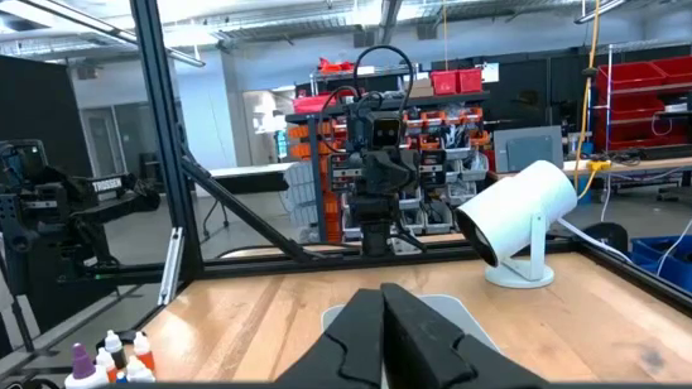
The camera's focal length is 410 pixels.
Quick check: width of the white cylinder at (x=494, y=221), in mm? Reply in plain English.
The physical width of the white cylinder at (x=494, y=221) comes out to 84 mm.
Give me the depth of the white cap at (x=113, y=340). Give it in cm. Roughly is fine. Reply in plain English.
The white cap at (x=113, y=340) has a depth from the camera of 50 cm.
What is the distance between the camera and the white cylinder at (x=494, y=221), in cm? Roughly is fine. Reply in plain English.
From the viewpoint of this photo, the white cylinder at (x=494, y=221) is 59 cm away.
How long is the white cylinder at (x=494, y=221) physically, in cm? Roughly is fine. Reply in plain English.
A ruler laid along the white cylinder at (x=494, y=221) would read about 17 cm.
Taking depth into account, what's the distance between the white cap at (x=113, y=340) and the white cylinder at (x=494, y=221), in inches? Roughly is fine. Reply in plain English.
The straight-line distance between the white cap at (x=113, y=340) and the white cylinder at (x=494, y=221) is 21 in.
